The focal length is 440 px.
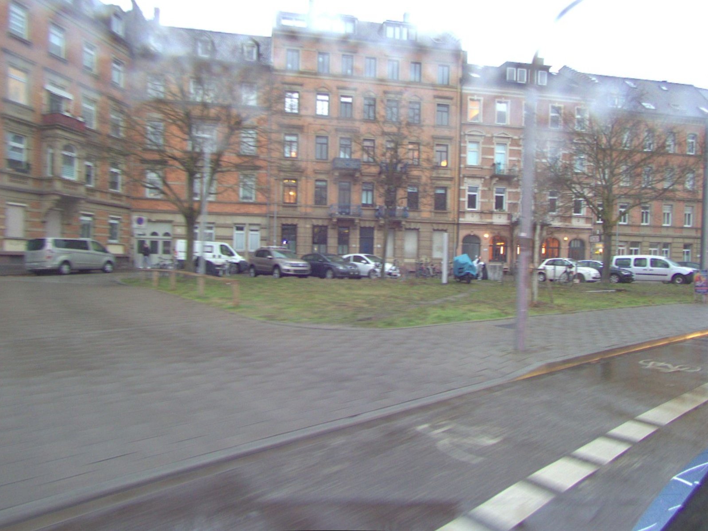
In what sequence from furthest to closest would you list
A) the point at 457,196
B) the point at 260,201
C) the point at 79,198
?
the point at 457,196
the point at 260,201
the point at 79,198

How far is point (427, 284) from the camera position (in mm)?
20230

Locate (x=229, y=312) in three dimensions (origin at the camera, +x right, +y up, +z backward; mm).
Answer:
(-2803, -1007, -9790)

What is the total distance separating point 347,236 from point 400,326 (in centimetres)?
3102

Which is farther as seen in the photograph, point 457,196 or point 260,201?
point 457,196

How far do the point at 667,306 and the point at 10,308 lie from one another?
18.8m

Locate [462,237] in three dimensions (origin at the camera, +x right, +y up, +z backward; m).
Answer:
(9.28, 2.33, -38.10)

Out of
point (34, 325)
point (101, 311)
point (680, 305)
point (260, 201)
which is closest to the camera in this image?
point (34, 325)

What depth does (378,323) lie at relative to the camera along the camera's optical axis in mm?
9055

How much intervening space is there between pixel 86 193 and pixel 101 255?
20.4ft

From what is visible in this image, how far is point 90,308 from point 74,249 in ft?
54.8

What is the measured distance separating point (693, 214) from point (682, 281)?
2167 cm

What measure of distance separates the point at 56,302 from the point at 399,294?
1042 cm

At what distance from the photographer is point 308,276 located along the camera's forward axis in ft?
75.2

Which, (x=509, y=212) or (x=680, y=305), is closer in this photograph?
(x=680, y=305)

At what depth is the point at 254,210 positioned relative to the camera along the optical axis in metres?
34.4

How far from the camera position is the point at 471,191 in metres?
38.3

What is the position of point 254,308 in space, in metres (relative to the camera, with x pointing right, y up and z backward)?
(-2.41, -0.99, -10.55)

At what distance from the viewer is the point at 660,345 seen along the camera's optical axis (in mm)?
9213

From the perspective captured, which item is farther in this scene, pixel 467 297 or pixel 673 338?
pixel 467 297

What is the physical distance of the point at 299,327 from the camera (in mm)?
8248

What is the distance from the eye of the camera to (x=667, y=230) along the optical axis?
1659 inches

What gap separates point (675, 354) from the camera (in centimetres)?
811
